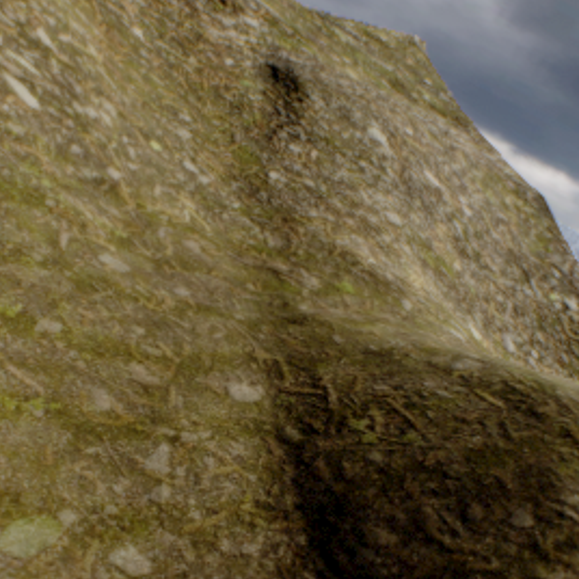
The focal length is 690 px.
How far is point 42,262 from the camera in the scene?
72.7 feet

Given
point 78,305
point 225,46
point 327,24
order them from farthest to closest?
point 327,24
point 225,46
point 78,305

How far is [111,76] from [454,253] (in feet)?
72.1

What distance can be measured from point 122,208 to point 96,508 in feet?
47.0

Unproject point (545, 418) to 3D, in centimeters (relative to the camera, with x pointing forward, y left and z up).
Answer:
(2025, -749, -385)

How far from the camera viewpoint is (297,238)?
32.7 meters

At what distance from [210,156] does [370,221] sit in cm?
883

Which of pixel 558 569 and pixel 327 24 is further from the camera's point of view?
pixel 327 24

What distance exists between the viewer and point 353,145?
44070 mm

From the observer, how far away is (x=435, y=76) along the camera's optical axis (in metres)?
76.2

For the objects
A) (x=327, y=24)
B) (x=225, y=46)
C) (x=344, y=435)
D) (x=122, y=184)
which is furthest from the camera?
(x=327, y=24)

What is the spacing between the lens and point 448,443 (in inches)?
766

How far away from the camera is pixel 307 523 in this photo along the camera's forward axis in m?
17.5

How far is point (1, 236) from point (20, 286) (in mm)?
2122

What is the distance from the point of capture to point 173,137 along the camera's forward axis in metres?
35.1

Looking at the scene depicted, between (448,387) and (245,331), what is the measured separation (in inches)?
283

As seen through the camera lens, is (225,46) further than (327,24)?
No

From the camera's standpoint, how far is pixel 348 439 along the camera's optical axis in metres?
19.8

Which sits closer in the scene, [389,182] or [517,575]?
[517,575]

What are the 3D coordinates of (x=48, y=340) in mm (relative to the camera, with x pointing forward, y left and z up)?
(19805, 6966, -1533)

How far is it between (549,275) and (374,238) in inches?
795

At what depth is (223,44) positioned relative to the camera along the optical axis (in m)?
47.9

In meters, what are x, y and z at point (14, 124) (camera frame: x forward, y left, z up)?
(26.22, 9.96, 5.72)
